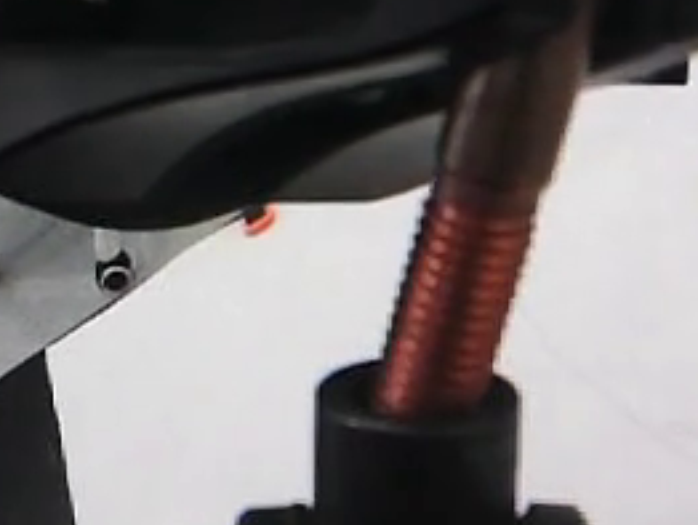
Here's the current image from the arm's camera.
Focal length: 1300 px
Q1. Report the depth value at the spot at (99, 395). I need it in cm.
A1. Depth: 64.3 cm.

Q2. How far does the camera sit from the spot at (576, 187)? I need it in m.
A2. The depth is 0.569 m.

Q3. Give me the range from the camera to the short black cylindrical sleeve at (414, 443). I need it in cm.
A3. Estimated at 10.3 cm.

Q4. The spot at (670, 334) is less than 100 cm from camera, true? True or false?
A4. true

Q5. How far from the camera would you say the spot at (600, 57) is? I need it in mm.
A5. I'd estimate 103 mm.

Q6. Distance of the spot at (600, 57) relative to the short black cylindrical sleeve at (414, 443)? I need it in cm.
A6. 3.4 cm or so.

